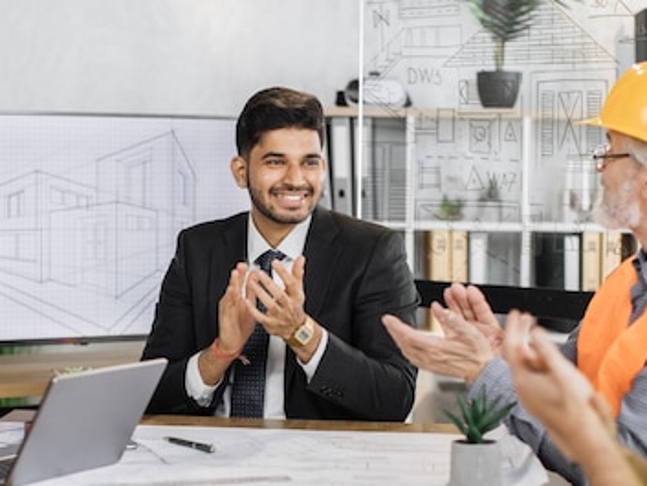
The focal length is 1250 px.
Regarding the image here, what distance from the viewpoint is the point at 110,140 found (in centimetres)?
435

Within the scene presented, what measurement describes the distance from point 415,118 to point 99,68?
1.56m

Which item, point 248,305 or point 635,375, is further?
point 248,305

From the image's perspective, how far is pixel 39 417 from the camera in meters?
1.82

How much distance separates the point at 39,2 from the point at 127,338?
4.92 feet

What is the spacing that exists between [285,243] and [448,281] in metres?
1.12

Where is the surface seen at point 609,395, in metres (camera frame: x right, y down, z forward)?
(0.50, 0.27, 2.21)

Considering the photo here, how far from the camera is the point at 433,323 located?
15.9 feet

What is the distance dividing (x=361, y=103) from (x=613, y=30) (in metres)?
0.85

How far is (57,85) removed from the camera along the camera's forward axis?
4980 millimetres

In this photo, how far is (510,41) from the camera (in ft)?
12.4

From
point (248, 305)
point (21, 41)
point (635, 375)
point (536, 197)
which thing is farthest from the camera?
point (21, 41)

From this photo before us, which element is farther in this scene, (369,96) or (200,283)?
(369,96)

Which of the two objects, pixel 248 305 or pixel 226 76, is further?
pixel 226 76

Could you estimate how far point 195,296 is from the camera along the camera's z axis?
298cm

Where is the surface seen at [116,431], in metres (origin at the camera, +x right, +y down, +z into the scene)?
(-0.34, 0.31, 2.02)

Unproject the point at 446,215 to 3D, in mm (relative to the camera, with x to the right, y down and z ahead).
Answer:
(388, -86, 3994)

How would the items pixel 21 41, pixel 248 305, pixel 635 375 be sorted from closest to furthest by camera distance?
pixel 635 375 < pixel 248 305 < pixel 21 41

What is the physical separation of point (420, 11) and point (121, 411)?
2.24 m

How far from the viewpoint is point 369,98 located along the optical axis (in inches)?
161

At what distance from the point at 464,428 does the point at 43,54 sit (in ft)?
11.3

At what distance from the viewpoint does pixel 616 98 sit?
2371mm

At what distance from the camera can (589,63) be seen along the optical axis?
12.0 feet
